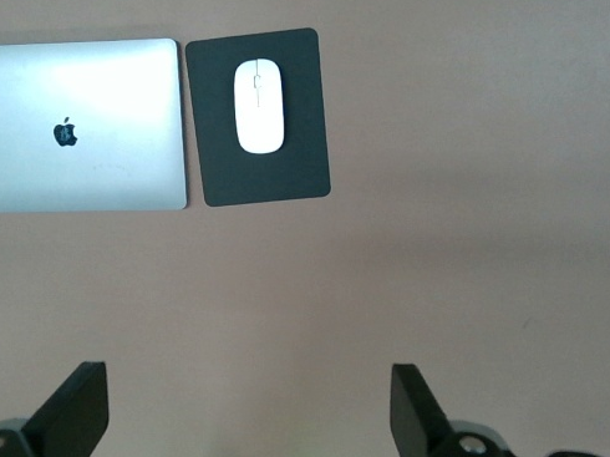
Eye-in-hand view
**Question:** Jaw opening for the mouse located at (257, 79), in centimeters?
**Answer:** Maybe 5.9 centimeters.

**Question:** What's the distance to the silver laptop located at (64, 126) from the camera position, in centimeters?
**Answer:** Maybe 60.9 centimeters.

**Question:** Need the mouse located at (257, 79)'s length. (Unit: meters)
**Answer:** around 0.115 meters

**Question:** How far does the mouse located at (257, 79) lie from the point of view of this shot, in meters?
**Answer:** Around 0.590 meters.

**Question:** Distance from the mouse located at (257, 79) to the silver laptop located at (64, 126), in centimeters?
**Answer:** Roughly 25.2 centimeters in a straight line.

